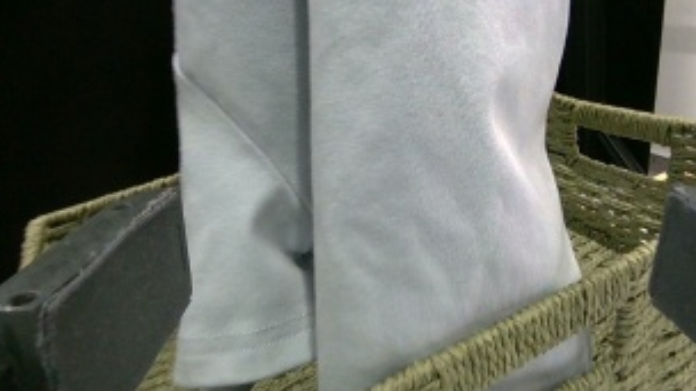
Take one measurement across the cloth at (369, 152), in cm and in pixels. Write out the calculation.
Real size ≈ 13.5 cm
Opposite edges: (181, 155), (543, 151)
Size in pixels = sqrt((543 - 181)^2 + (155 - 151)^2) = 362 px
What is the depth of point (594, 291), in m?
0.18
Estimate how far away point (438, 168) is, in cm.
16.2
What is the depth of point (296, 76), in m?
0.17
